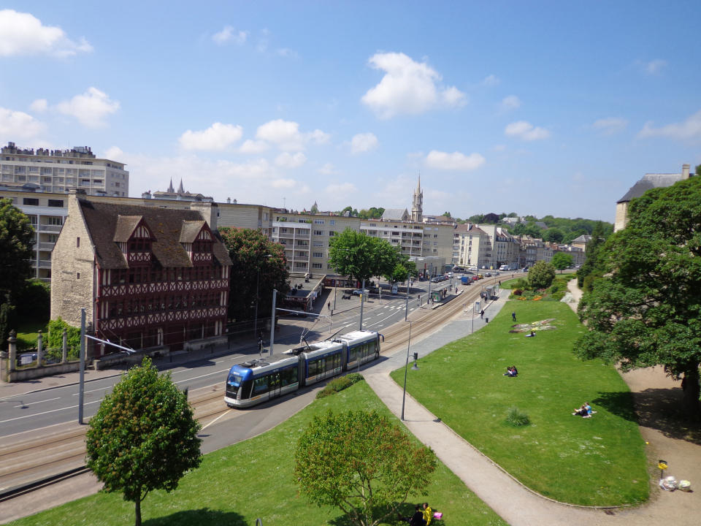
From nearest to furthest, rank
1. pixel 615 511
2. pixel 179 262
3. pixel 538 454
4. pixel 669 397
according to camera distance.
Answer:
pixel 615 511 → pixel 538 454 → pixel 669 397 → pixel 179 262

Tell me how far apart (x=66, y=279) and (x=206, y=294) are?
14.6 m

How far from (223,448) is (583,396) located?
2658 centimetres

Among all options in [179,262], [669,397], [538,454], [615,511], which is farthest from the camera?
[179,262]

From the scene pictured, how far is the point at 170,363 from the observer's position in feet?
159

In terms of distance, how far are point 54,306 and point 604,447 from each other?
173ft

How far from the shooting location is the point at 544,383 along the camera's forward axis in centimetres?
3866

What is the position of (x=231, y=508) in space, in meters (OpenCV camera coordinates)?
(-5.78, 11.93, 22.41)

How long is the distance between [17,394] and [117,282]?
1328 cm

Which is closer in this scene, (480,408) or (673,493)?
(673,493)

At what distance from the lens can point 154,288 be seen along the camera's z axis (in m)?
49.9

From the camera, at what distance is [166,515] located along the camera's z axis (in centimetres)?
2231

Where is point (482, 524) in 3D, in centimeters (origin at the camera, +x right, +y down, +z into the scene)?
(583, 1155, 2034)

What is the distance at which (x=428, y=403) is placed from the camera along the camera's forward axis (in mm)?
36938

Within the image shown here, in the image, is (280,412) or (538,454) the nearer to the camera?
(538,454)

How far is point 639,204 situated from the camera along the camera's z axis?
31797mm

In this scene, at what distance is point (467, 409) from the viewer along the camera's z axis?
35125mm

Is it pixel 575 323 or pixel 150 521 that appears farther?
pixel 575 323

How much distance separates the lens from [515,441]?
1141 inches

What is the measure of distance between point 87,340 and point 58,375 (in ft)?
13.6

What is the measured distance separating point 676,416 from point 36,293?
65.6m

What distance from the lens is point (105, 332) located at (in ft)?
150

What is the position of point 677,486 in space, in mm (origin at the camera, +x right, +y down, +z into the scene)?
(16288, 11131, 22875)
